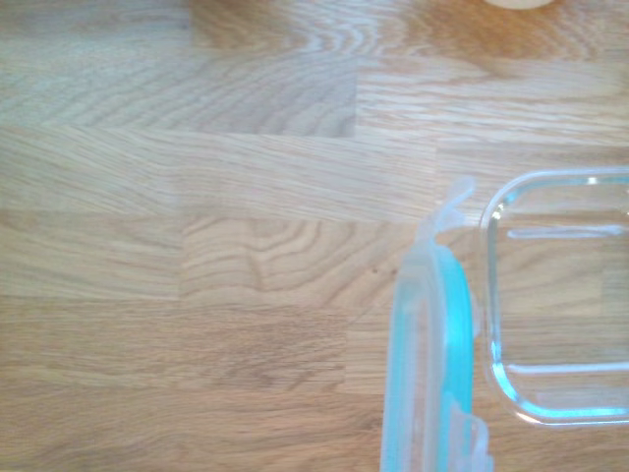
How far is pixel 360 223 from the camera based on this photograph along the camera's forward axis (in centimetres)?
35.3

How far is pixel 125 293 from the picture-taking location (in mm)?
349

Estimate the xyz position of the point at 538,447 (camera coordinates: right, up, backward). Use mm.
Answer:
(126, -122, -347)

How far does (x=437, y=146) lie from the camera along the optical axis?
35.7cm

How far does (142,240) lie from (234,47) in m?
0.128

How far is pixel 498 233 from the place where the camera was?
13.92 inches

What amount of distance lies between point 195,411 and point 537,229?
0.751 ft

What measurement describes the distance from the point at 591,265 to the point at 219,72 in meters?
0.250

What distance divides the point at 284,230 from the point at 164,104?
104mm

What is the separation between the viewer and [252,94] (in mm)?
357

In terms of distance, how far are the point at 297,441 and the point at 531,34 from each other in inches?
11.05

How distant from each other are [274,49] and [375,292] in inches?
6.26

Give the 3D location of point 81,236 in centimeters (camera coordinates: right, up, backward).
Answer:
(-14.3, 0.2, -35.1)

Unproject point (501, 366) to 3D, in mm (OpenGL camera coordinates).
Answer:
(105, -74, -348)

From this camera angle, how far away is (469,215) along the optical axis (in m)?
0.355

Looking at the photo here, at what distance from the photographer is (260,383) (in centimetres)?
34.8

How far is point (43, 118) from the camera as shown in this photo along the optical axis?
1.161ft

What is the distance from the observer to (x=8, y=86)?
35.4cm
